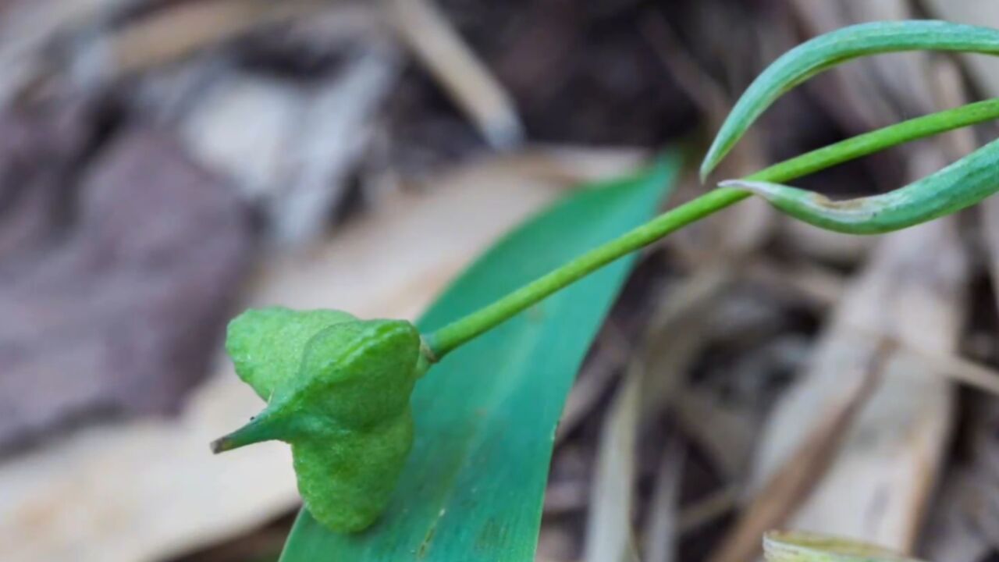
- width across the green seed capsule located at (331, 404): 1.5 centimeters
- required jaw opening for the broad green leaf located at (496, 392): 1.3 centimeters
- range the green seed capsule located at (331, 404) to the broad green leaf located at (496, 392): 2.7 centimeters
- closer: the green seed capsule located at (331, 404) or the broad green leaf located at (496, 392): the green seed capsule
